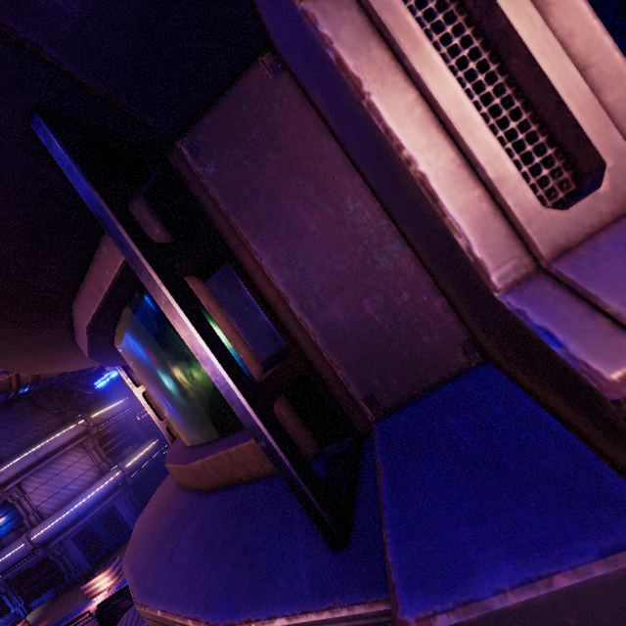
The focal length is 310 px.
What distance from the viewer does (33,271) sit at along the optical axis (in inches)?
58.4

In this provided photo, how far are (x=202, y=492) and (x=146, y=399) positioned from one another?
9.04ft

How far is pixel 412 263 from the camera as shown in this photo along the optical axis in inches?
39.4

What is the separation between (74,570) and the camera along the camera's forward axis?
20.8m

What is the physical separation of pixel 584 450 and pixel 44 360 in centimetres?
342

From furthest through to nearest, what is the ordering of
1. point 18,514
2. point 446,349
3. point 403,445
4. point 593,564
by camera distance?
point 18,514 → point 446,349 → point 403,445 → point 593,564

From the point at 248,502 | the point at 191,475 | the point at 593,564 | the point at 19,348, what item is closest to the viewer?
the point at 593,564

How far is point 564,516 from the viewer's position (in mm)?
577

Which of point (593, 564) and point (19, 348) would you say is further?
point (19, 348)

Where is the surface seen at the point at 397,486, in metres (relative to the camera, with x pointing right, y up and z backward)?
(0.23, -0.47, -0.85)

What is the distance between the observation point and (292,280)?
3.57 feet

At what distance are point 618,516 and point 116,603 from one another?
18.3 m

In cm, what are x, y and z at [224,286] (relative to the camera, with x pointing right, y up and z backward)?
(-35, 11, -124)

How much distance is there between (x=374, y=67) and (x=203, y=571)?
1.81m

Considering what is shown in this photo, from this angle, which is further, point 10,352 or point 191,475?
point 10,352

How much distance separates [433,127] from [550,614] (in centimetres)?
87

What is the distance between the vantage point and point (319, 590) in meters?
0.90

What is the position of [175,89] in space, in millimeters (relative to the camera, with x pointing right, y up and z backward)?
(-416, 677, -948)

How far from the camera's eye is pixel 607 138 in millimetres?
541

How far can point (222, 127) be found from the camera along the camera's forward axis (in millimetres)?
1053

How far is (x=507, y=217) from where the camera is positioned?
0.57 metres

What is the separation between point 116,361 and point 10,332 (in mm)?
1301

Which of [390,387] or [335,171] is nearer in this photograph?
[335,171]
